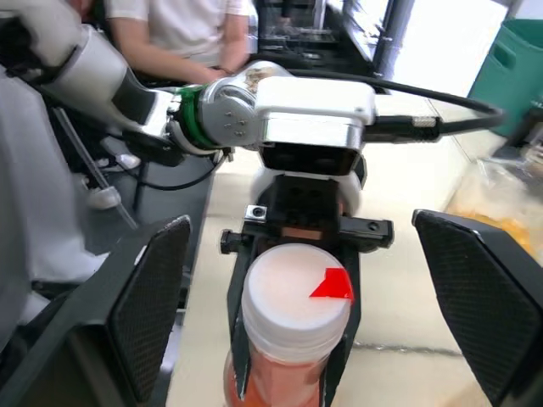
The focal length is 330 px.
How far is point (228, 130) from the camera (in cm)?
27.1
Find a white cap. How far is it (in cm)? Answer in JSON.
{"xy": [294, 328], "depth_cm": 10.2}
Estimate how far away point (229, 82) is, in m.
0.25
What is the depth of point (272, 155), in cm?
14.3
